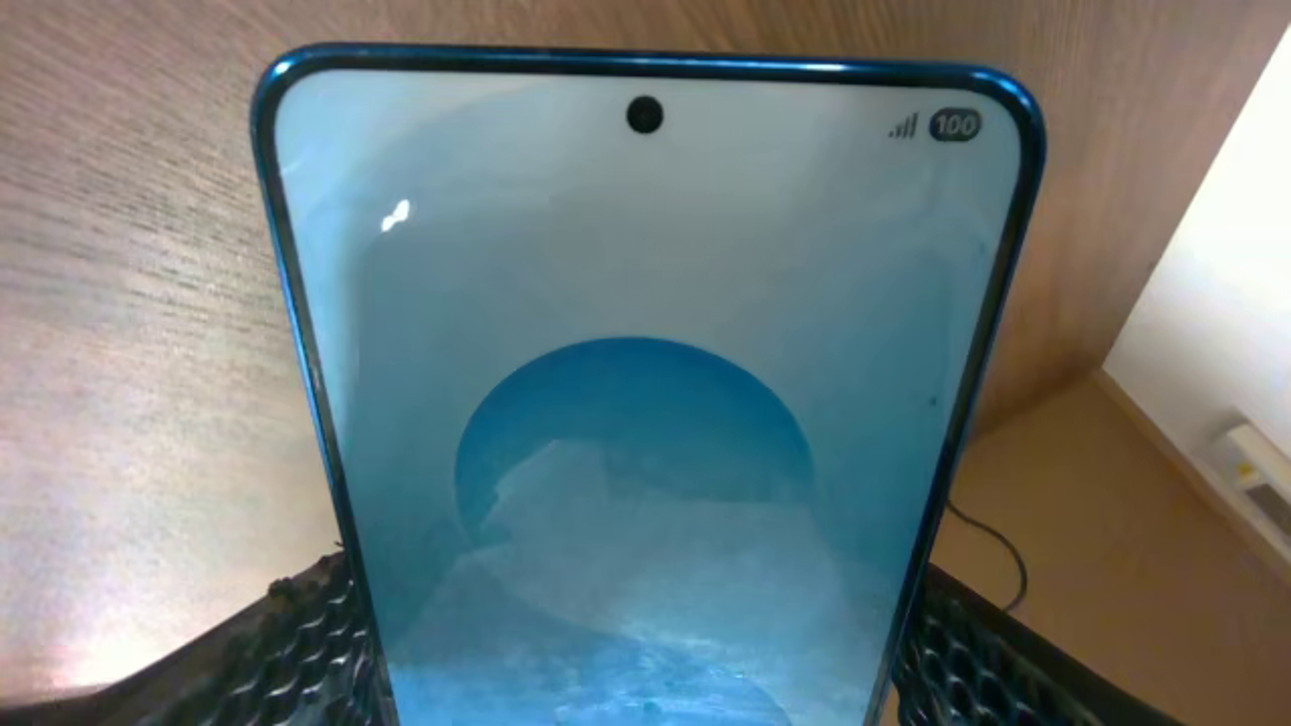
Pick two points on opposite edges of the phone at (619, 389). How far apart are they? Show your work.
Real size ~ 7.5 cm
Edges: (308, 381), (971, 400)
Apparent size = sqrt((971 - 308)**2 + (400 - 381)**2) = 663 px
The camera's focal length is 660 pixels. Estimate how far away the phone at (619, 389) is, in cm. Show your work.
Distance = focal length * real size / apparent size = 660 * 7.5 / 663 = 7.5 cm
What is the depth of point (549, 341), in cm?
7.2
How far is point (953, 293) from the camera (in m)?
0.07
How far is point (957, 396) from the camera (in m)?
0.07
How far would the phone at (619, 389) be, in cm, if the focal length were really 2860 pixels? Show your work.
Distance = focal length * real size / apparent size = 2860 * 7.5 / 663 = 32.4 cm
